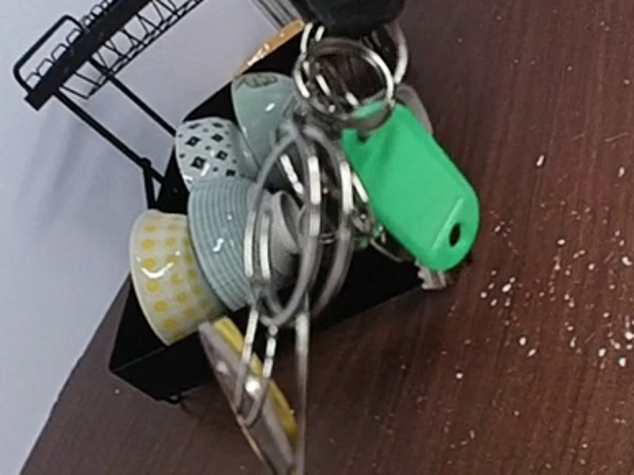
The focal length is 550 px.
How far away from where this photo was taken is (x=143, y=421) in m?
0.47

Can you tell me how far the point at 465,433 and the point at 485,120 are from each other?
258 mm

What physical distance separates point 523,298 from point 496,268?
31mm

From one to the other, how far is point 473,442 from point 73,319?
0.53m

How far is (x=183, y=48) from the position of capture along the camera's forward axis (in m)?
0.77

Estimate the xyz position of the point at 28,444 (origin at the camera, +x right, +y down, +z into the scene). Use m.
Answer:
(-0.350, 0.253, 0.579)

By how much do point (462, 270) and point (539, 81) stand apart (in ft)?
0.60

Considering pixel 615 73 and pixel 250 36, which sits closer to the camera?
pixel 615 73

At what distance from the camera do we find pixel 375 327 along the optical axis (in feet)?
1.23

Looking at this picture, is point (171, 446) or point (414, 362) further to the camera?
point (171, 446)

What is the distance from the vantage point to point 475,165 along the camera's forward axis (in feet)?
1.34

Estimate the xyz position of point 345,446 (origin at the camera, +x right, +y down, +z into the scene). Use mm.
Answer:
(19, 129, 326)

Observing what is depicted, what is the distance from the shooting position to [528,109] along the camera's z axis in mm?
408

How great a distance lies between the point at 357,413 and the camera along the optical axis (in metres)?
0.34

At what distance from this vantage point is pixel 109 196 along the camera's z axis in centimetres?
68.3

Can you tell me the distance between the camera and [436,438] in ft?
0.95

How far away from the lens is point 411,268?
333mm

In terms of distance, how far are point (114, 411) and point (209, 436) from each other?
16.3 cm

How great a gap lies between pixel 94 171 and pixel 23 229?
121 mm

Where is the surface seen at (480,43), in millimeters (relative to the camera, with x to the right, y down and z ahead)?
(162, -191, 509)

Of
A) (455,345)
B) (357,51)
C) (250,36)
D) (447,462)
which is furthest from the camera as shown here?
(250,36)

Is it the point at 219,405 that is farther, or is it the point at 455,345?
the point at 219,405

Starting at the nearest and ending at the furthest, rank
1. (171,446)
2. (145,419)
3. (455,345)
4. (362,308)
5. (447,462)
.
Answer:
(447,462) → (455,345) → (362,308) → (171,446) → (145,419)
